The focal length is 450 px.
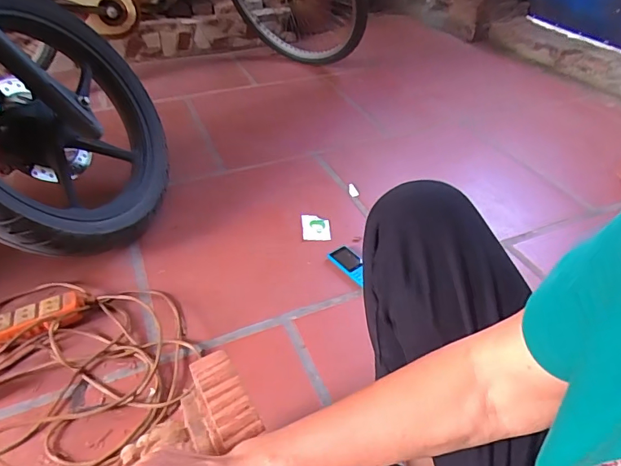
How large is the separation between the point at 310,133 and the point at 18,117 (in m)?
0.769

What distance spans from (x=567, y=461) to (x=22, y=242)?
79.2cm

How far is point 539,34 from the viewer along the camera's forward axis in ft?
6.709

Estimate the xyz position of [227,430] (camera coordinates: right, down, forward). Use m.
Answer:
(-0.082, 0.193, 0.443)

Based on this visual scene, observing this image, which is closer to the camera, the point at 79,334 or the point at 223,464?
the point at 223,464

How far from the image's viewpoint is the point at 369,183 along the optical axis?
3.824 ft

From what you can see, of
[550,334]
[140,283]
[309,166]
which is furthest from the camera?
[309,166]

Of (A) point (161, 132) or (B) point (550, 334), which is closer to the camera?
(B) point (550, 334)

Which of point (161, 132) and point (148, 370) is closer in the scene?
point (148, 370)

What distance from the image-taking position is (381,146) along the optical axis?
1.394 m

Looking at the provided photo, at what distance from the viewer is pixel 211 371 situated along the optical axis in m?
0.488

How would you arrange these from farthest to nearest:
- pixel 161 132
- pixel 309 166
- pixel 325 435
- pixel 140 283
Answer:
pixel 309 166
pixel 161 132
pixel 140 283
pixel 325 435

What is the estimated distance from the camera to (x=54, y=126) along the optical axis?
0.818 meters

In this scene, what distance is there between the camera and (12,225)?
0.720 metres

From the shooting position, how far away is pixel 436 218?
419mm

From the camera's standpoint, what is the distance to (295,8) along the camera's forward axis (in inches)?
61.96

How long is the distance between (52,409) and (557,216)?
110.1 centimetres

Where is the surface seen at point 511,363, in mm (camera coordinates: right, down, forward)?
(139, 90, 310)

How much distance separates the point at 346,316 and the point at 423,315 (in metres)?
0.437

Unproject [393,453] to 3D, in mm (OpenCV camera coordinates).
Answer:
(65, 172, 352)

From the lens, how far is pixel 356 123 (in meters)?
1.478

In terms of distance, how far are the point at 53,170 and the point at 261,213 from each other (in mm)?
427

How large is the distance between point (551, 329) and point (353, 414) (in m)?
0.165
